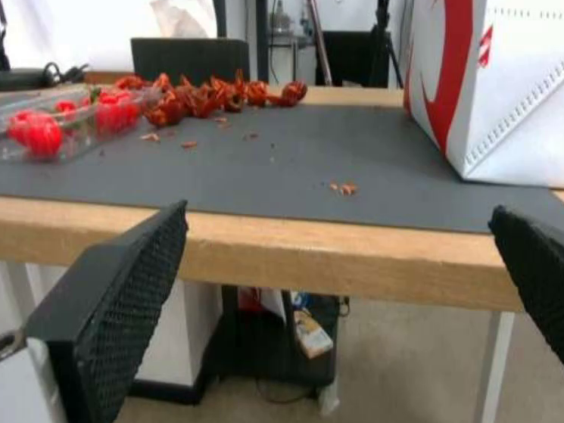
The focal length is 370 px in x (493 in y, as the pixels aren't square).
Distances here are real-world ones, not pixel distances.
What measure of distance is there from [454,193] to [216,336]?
3.830ft

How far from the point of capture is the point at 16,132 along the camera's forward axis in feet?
1.075

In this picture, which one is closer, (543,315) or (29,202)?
(543,315)

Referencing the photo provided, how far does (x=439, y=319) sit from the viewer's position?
1.471 meters

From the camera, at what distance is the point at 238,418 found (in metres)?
1.139

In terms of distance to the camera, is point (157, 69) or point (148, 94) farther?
point (157, 69)

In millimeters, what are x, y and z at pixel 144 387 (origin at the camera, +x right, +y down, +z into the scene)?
(-435, 417, 1205)

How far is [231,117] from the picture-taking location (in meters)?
0.505

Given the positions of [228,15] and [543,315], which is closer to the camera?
[543,315]

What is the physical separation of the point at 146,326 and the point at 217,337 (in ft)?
4.156

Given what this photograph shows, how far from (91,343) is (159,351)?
3.904 ft

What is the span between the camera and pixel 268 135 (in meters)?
0.419

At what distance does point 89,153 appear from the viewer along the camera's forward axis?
36.7 cm

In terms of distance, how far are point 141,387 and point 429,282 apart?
121.1cm

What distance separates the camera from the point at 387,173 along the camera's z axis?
29.7 centimetres

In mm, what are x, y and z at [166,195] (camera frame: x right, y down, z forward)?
(-83, -9, 269)

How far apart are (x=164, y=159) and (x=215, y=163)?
0.049 m

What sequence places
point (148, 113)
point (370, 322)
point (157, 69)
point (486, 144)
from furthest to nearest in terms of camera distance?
1. point (370, 322)
2. point (157, 69)
3. point (148, 113)
4. point (486, 144)

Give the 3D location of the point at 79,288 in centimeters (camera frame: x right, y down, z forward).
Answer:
(-4.3, 1.2, 8.2)

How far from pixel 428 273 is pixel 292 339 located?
1.096 meters

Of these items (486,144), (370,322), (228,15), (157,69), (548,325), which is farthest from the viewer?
(370,322)

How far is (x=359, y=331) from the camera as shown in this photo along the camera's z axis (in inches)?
56.39

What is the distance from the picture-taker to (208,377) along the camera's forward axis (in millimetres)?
1248
